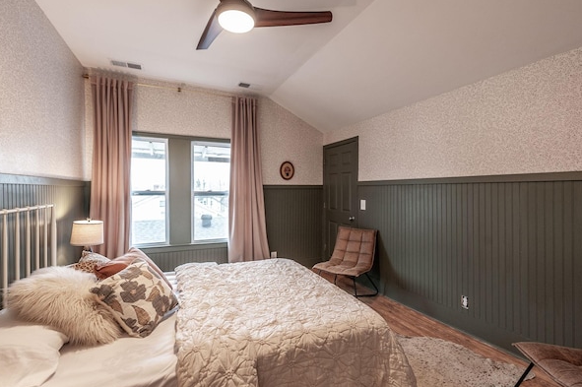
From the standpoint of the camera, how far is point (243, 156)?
3962 millimetres

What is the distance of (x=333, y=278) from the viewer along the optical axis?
13.6 feet

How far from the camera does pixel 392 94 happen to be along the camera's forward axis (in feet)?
10.1

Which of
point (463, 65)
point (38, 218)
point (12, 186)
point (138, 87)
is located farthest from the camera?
point (138, 87)

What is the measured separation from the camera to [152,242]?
12.2ft

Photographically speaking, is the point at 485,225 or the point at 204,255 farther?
the point at 204,255

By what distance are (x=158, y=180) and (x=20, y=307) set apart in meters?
2.60

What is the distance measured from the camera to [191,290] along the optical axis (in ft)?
6.64

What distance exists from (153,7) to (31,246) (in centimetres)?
203

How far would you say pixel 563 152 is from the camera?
6.41 feet

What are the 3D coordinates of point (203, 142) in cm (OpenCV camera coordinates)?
(-127, -74, 389)

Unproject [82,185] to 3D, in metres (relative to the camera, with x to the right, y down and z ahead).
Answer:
(-2.48, -0.10, 3.16)

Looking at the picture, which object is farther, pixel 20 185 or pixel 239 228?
pixel 239 228

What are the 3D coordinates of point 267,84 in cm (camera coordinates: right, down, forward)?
(-33, -151, 371)

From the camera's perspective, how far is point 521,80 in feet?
7.15

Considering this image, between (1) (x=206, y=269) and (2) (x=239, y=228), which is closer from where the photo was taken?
(1) (x=206, y=269)

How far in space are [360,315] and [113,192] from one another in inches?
124

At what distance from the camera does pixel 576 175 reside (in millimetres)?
1890

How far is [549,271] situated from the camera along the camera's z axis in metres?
2.06

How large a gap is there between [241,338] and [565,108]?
8.59 feet

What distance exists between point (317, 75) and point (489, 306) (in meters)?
2.92

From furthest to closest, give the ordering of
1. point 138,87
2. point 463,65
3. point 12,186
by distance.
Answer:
point 138,87 > point 463,65 > point 12,186

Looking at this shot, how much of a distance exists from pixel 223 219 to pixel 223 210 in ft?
0.45
